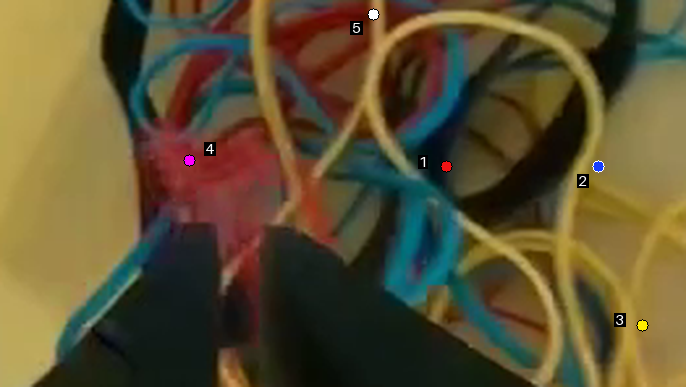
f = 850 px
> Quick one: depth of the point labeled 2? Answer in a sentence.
The camera depth at the point labeled 2 is 0.197 meters.
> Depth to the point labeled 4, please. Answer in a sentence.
In this image, the depth of the point labeled 4 is roughly 0.199 meters.
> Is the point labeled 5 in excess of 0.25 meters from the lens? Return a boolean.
False
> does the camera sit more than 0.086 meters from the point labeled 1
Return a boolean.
True
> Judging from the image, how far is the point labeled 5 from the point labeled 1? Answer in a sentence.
A string stretched from the point labeled 5 to the point labeled 1 would measure 0.035 meters.
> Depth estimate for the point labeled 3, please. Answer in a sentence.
The point labeled 3 is at a depth of 0.191 meters.
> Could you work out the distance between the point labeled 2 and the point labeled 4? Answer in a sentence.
The estimated distance from the point labeled 4 to the point labeled 2 is 0.090 meters.
